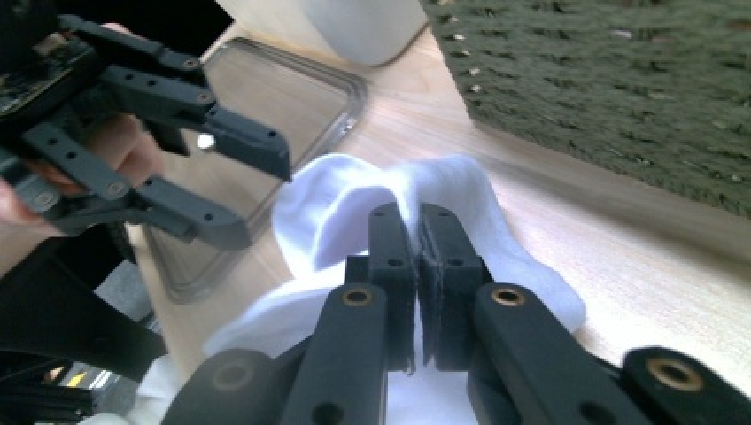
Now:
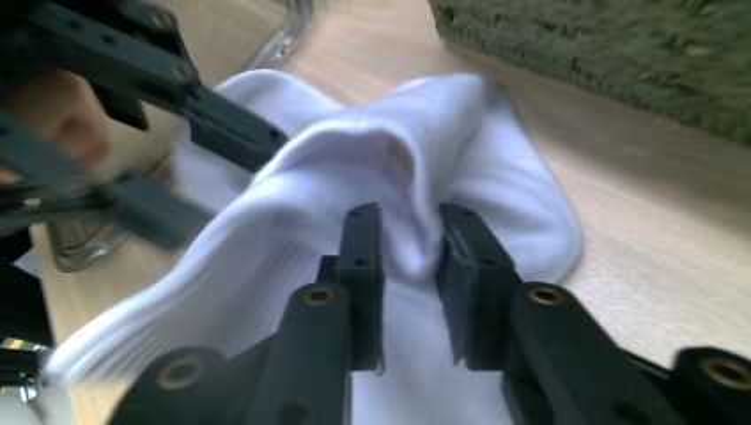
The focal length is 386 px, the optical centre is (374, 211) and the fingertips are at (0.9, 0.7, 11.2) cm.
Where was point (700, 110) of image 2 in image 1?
[660, 177]
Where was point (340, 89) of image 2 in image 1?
[393, 159]
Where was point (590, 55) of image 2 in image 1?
[581, 138]
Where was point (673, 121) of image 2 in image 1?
[645, 183]
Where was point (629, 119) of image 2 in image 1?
[614, 181]
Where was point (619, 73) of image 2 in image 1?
[602, 150]
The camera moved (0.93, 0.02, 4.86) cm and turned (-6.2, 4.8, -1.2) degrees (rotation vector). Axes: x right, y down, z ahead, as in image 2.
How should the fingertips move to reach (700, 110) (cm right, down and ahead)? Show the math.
In image 1: (660, 177)
Lens distortion: small
Corrected for the turn = (660, 177) rotated by (6.2, -4.8, 1.2) degrees = (617, 143)
Disparity in x = 617 - 700 = -83 px
Pixels from centre = 617 - 374 = 243 px
Depth = (focal length * move right - pixels from centre * move ahead) / disparity = (386 * 0.93 - 243 * 4.86) / (-83) = (358.98 - 1180.98) / (-83) = -822 / (-83) = 9.9 cm
Right of the camera = (x - centre x) * depth / focal length = (700 - 374) * 9.9 / 386 = 8.4 cm
Down from the camera = (y - centre y) * depth / focal length = (110 - 211) * 9.9 / 386 = -2.6 cm
From the fingertips = (right, down, depth) - fingertips = (8.4, -2.6, 9.9) - (0.9, 0.7, 11.2) = (7.5, -3.3, -1.3) cm
If I closed now, would that point be between the fingertips? no
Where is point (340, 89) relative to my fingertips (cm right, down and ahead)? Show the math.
In image 1: (393, 159)
Lens distortion: small
Corrected for the turn = (393, 159) rotated by (6.2, -4.8, 1.2) degrees = (362, 116)
Disparity in y = 116 - 89 = 27 px
Pixels from centre = 116 - 211 = -95 px
Depth = (focal length * move down - pixels from centre * move ahead) / disparity = (386 * 0.02 - (-95) * 4.86) / 27 = (7.72 - (-461.7)) / 27 = 469.42 / 27 = 17.4 cm
Right of the camera = (x - centre x) * depth / focal length = (340 - 374) * 17.4 / 386 = -1.5 cm
Down from the camera = (y - centre y) * depth / focal length = (89 - 211) * 17.4 / 386 = -5.5 cm
From the fingertips = (right, down, depth) - fingertips = (-1.5, -5.5, 17.4) - (0.9, 0.7, 11.2) = (-2.4, -6.2, 6.2) cm
If I closed now, would that point be between the fingertips? no
